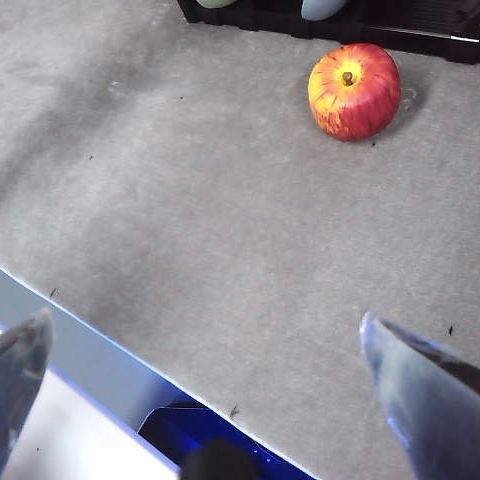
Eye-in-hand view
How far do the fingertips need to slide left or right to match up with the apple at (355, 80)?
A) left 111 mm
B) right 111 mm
B
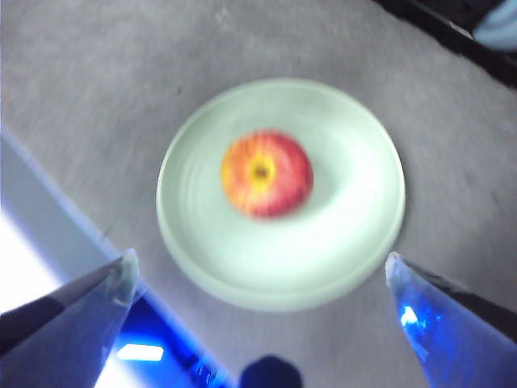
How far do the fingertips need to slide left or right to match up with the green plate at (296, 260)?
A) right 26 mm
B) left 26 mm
A
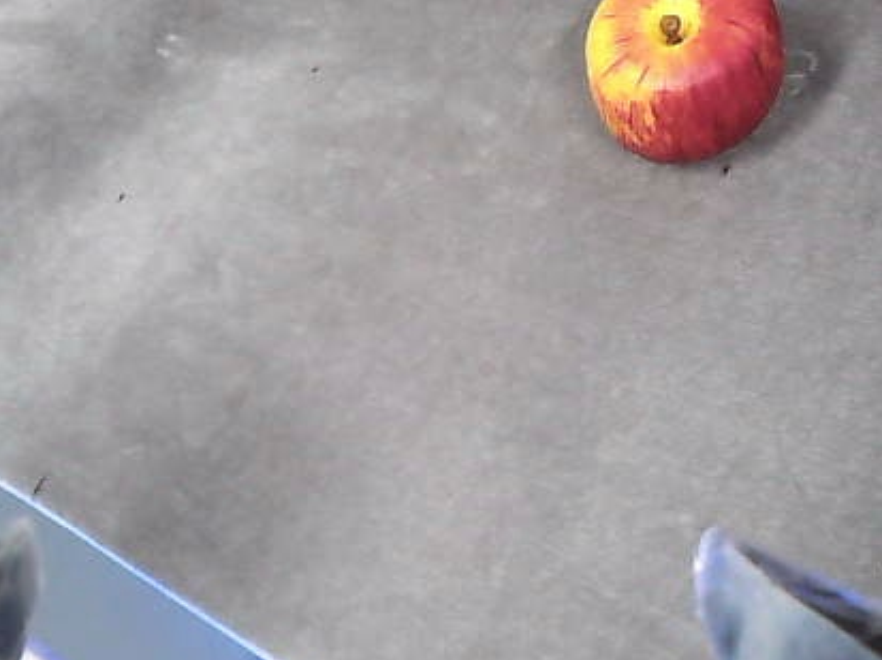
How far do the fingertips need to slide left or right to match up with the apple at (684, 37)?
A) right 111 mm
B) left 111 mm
A
